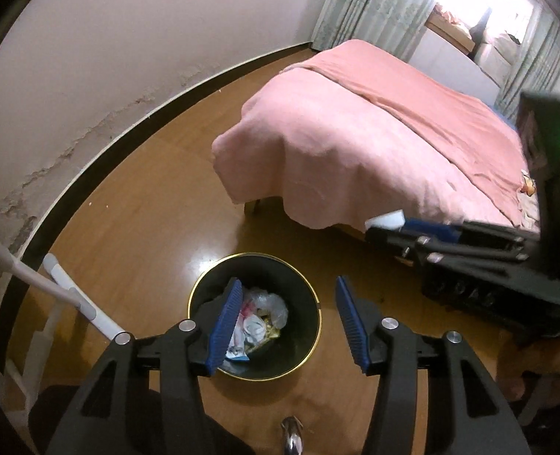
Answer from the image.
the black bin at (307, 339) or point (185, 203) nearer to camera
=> The black bin at (307, 339)
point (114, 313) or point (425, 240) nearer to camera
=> Point (425, 240)
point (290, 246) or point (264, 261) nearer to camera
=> Point (264, 261)
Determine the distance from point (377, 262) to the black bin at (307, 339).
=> 19.9 inches
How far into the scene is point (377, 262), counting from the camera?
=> 31.5 inches
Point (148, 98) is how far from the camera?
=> 27.7 inches
